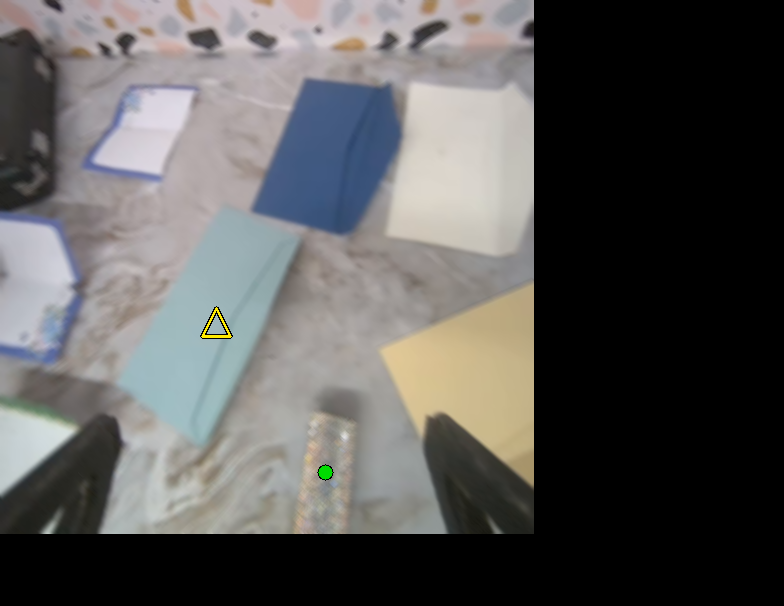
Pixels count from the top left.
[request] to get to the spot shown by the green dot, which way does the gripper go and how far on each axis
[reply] Right: 38mm; down: 163mm; forward: 84mm.
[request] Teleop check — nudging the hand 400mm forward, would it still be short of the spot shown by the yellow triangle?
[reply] No.
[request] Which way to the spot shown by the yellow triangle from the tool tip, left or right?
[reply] Left.
